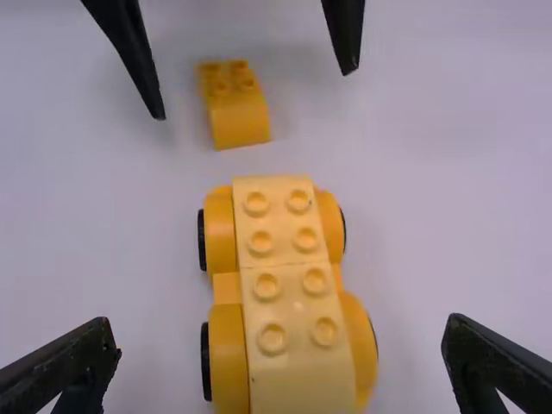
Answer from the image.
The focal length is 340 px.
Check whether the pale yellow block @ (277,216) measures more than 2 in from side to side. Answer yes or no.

No.

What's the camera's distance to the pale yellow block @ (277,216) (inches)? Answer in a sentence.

The camera sees the pale yellow block @ (277,216) at a depth of 5.0 in.

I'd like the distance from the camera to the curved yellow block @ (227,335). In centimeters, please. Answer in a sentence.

The depth of the curved yellow block @ (227,335) is 10.8 cm.

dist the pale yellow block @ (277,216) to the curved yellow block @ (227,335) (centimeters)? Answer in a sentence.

The real-world distance between the pale yellow block @ (277,216) and the curved yellow block @ (227,335) is approximately 4.5 cm.

